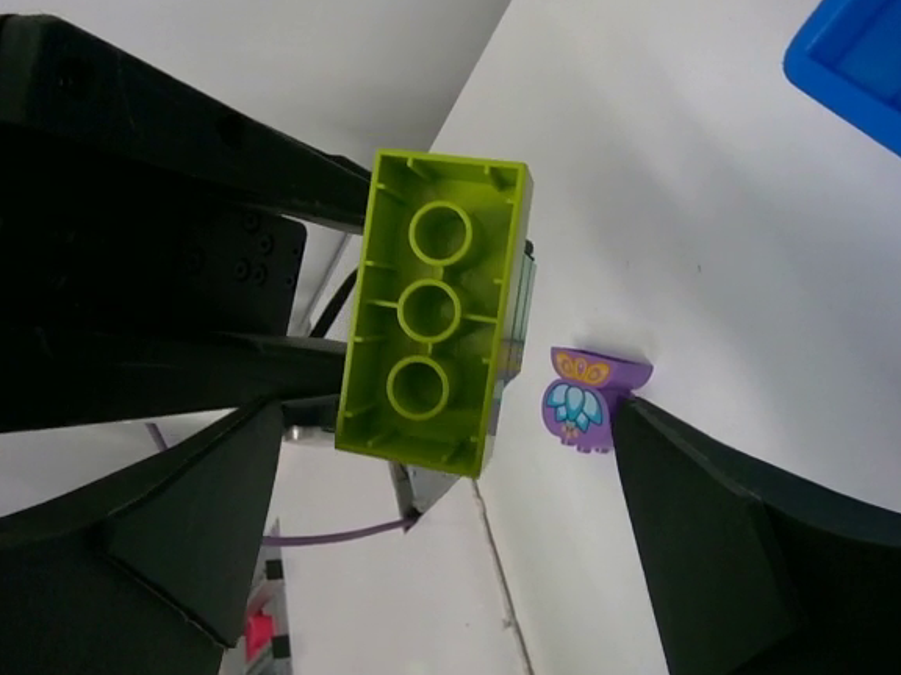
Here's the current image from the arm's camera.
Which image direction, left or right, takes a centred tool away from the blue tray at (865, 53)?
left

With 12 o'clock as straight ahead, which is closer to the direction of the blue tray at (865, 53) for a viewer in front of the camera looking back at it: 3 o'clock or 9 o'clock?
9 o'clock

